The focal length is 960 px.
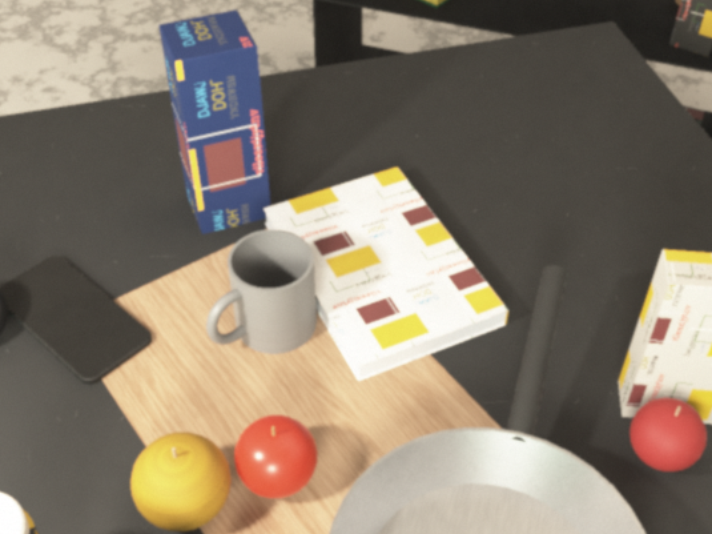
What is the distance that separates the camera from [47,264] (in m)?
0.947

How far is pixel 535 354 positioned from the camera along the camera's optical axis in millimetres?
806

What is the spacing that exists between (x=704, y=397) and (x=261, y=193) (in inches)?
18.29

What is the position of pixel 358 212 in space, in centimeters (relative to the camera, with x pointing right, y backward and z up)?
(0.3, -98.1, 5.6)

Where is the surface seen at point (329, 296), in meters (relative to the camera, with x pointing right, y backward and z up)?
(-0.025, -0.901, -0.027)

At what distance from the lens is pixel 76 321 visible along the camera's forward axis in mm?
896

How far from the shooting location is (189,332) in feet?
2.945

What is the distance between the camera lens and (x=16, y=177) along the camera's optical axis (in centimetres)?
104.9

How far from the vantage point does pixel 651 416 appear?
30.42 inches

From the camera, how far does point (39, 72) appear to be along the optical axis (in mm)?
2249

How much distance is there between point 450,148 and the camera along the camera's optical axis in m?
1.087

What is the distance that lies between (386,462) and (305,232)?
11.43 inches

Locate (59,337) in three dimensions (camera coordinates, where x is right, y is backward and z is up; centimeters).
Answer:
(-27.2, -88.2, -6.5)

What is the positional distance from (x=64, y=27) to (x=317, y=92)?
1.445 metres

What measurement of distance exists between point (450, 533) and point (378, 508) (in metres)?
0.060

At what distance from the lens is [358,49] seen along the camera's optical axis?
230.7cm

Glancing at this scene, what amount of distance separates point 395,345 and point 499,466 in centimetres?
14.8

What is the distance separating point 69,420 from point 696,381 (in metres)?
0.530
